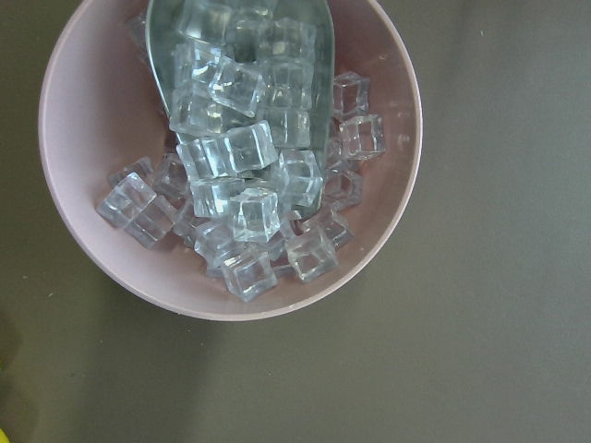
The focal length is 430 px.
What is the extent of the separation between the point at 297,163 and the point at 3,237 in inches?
9.71

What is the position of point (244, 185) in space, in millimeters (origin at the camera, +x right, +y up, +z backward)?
(-29, 19, -240)

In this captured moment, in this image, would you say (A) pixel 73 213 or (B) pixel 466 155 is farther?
(B) pixel 466 155

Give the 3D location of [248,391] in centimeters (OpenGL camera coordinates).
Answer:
(-3.7, -13.2, -32.9)

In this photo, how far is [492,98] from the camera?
0.311 m

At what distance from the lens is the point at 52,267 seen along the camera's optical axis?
325mm

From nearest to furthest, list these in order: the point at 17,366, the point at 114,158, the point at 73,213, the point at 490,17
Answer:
the point at 73,213 < the point at 114,158 < the point at 490,17 < the point at 17,366

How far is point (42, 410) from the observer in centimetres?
33.2

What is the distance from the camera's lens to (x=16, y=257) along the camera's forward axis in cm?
32.5

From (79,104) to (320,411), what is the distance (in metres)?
0.270

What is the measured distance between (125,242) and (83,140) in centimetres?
6.4

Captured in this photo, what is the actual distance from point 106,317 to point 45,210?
0.306ft

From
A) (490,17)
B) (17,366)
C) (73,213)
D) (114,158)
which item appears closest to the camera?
(73,213)

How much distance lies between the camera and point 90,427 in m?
0.332

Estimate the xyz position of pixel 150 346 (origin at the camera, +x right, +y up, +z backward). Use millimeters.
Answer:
(-112, -97, -328)

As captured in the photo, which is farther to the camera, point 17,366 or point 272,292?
point 17,366

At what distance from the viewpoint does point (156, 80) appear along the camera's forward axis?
0.230 m

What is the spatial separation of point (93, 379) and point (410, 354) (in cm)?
24.4

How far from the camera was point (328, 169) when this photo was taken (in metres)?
0.268

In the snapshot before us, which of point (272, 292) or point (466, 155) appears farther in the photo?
point (466, 155)

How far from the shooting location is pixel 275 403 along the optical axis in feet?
1.079

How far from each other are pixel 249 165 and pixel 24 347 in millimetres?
247

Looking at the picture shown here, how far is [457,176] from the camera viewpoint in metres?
0.315
